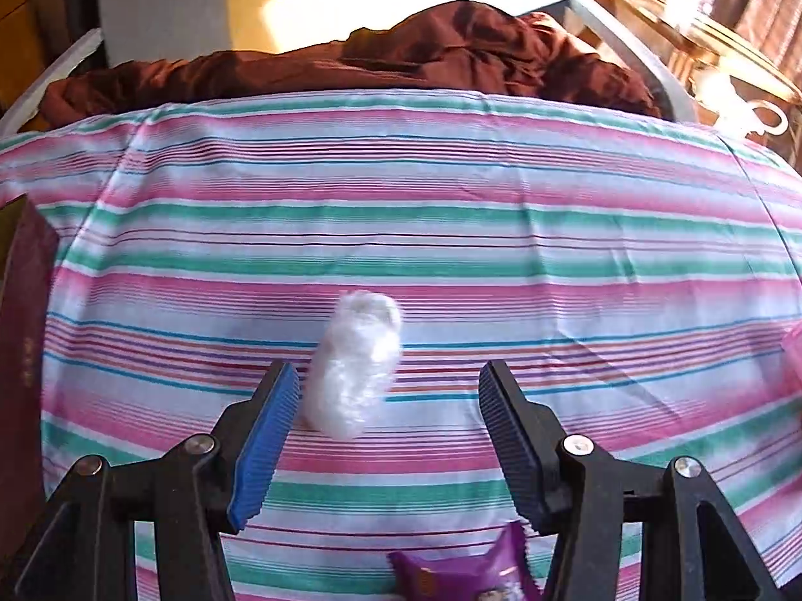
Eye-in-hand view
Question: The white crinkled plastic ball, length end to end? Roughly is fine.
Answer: approx. 3 in

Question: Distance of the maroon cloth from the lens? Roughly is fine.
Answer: approx. 18 in

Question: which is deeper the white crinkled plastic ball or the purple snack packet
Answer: the white crinkled plastic ball

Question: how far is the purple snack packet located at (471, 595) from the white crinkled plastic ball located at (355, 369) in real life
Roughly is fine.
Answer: approx. 5 in

